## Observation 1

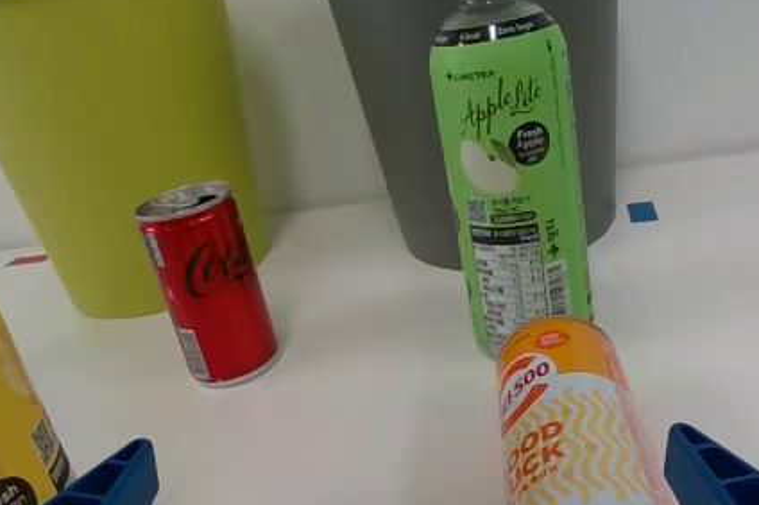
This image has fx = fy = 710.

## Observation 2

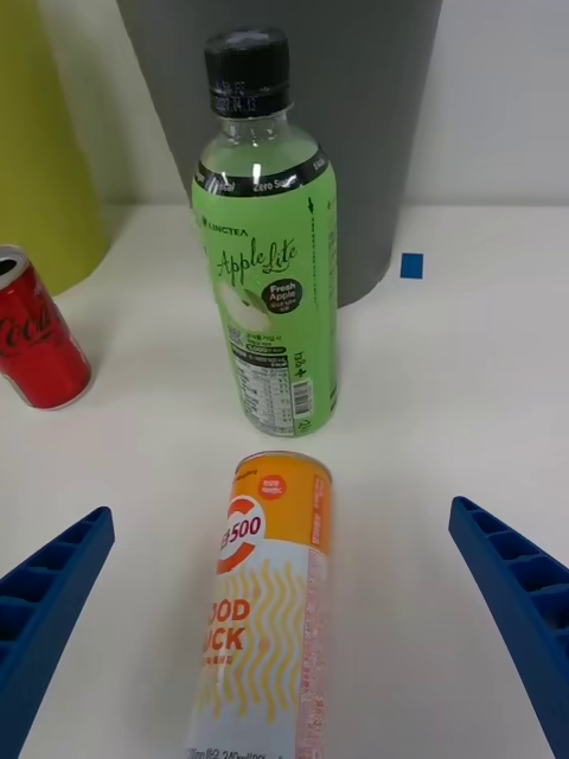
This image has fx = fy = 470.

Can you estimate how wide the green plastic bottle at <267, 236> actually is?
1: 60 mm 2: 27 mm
1
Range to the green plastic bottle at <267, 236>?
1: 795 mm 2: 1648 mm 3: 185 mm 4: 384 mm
3
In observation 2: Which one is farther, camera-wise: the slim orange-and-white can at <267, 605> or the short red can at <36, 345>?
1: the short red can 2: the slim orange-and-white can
1
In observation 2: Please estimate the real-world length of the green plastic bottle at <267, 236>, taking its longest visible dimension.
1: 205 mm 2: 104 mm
1
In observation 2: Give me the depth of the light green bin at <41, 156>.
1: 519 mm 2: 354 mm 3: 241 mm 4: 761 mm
2
